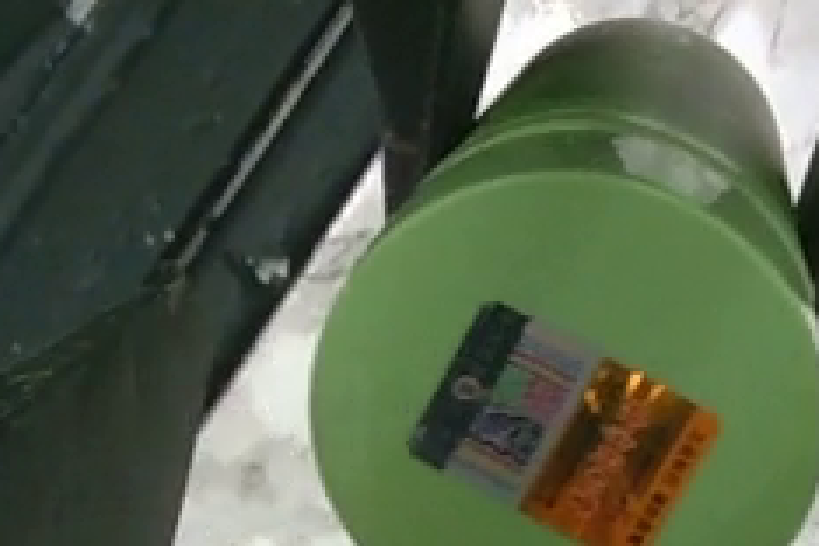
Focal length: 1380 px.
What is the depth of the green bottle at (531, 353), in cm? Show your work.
Real size ~ 4.9 cm
Edge pixels: (312, 399), (809, 295)
Size in the image = sqrt((809 - 312)**2 + (399 - 295)**2) = 508 px
Distance = focal length * real size / size in the image = 1380 * 4.9 / 508 = 13.3 cm
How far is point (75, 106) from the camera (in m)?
0.397
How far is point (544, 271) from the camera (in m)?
0.128
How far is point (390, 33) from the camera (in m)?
0.165
